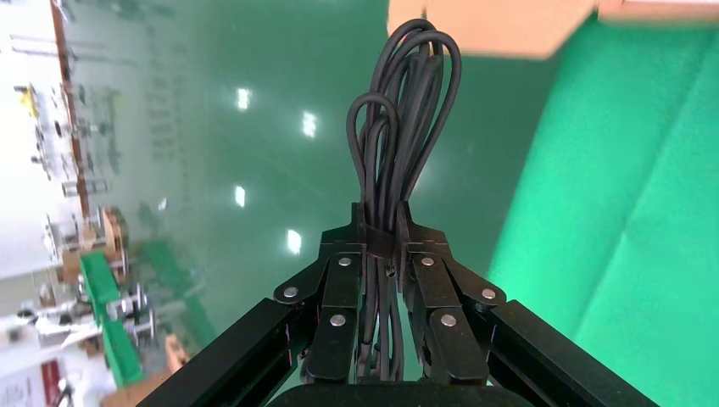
Query: farther from camera: the spot at pixel (339, 315) than the spot at pixel (531, 27)? (yes/no)
Result: No.
Query: Let me know the depth of the spot at pixel (496, 342).
Result: The camera is 9.9 cm from the spot at pixel (496, 342).
Query: Tell me the distance from the viewpoint to the spot at pixel (298, 182).
Result: Close to 66.1 cm.
Query: Which has the larger distance to the camera, the spot at pixel (473, 67) or the spot at pixel (338, 312)?
Result: It's the spot at pixel (473, 67).
Query: Quick one: depth of the spot at pixel (442, 296)?
Result: Depth: 10.2 cm.
Query: Estimate, in the real 3D scene, the distance from the spot at pixel (473, 67) to the spot at pixel (496, 342).
Result: Estimated: 36.1 cm.
